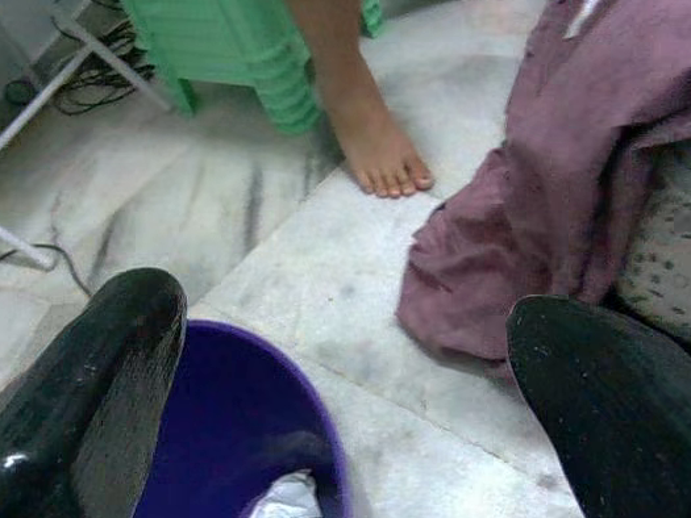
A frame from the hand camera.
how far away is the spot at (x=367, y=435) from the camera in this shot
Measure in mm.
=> Around 607 millimetres.
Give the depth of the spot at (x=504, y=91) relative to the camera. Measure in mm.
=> Somewhere near 852 millimetres.
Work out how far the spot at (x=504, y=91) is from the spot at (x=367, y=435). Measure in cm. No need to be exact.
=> roughly 58 centimetres
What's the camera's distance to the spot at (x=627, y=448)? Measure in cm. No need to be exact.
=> Close to 7 centimetres.
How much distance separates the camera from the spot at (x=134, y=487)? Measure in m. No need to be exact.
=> It's 0.08 metres away.
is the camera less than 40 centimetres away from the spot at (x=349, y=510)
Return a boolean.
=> true
